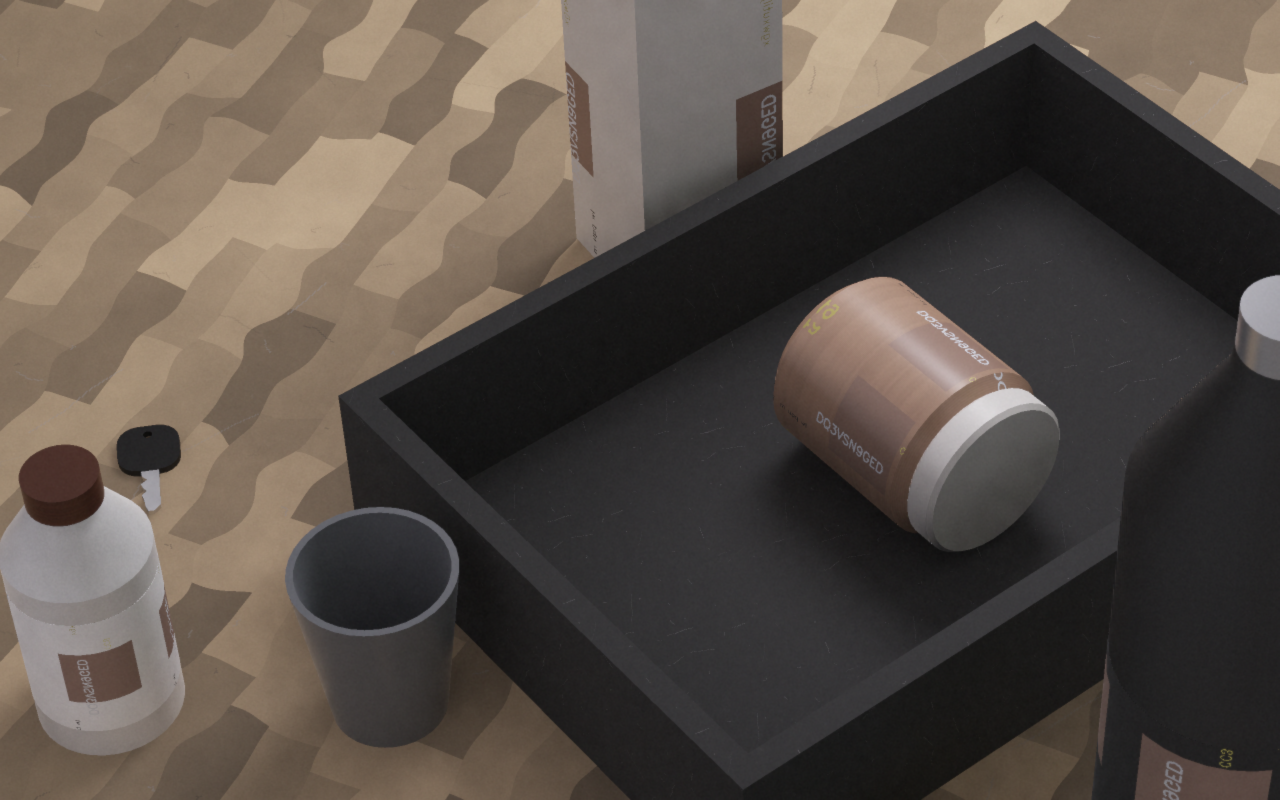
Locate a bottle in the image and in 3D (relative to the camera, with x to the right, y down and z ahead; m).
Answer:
(90,608), at (-0.206, 0.078, 1.200)

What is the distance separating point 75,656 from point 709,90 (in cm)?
36.3

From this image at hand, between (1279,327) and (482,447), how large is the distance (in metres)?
0.47

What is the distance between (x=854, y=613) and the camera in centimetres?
129.4

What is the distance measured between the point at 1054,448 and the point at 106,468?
1.324ft

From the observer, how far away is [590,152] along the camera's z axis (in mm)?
1410

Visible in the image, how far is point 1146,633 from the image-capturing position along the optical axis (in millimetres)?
1033

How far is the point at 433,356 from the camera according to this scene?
1306 mm

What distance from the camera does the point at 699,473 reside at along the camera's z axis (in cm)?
135.4

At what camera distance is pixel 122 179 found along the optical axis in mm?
1508

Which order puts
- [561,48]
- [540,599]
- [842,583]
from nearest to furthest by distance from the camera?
[540,599], [842,583], [561,48]

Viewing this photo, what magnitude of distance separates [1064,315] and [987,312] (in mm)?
34

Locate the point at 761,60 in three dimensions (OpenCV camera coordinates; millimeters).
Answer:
(52, -145, 1364)

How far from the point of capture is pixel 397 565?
125.6 centimetres

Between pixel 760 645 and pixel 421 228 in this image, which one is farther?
pixel 421 228

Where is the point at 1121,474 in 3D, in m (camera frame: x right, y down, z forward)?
(0.202, 0.031, 1.344)

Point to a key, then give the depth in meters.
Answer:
(149, 458), 1.371 meters

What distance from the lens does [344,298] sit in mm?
1444

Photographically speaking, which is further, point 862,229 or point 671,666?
point 862,229
